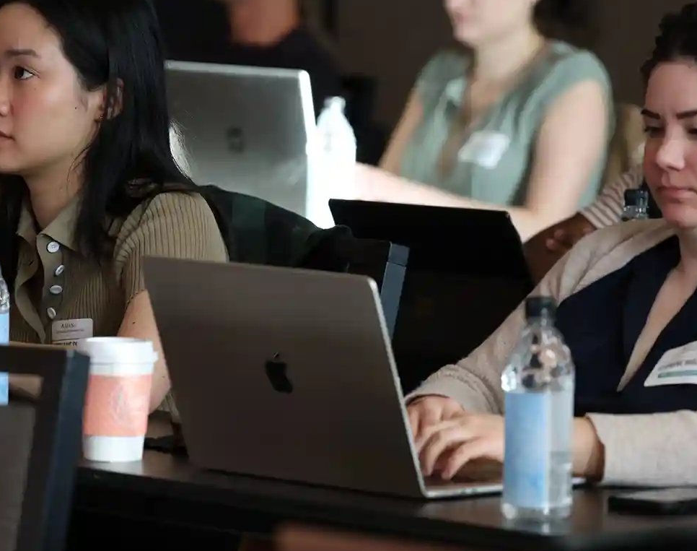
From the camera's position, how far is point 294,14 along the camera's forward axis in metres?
10.8

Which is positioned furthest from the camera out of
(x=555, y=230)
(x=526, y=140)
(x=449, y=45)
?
(x=449, y=45)

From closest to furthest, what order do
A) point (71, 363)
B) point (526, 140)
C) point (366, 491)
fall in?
point (71, 363) < point (366, 491) < point (526, 140)

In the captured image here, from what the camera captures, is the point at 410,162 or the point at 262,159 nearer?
the point at 262,159

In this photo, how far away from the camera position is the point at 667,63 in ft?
14.6

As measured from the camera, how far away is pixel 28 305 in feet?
16.9

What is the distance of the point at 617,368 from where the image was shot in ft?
14.8

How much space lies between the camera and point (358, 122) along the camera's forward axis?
34.0 ft

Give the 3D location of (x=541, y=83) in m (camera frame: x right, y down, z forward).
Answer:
(0.44, -0.44, 8.41)

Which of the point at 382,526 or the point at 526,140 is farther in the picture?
the point at 526,140

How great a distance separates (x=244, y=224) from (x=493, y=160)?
11.5 feet

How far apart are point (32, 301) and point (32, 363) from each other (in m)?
2.23

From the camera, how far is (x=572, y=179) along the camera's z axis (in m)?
8.09

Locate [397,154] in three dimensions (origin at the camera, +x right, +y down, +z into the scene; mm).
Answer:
(120, -298, 9021)

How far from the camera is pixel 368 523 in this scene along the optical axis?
134 inches

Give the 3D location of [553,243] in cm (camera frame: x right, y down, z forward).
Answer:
(36, -6, 640)

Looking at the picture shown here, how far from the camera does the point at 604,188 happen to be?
280 inches

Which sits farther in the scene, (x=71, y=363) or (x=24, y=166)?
(x=24, y=166)

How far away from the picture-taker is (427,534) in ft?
10.8

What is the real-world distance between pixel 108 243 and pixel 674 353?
101 centimetres

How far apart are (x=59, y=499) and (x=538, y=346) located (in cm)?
86

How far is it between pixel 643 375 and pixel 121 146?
3.54ft

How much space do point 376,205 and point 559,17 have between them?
11.0 ft
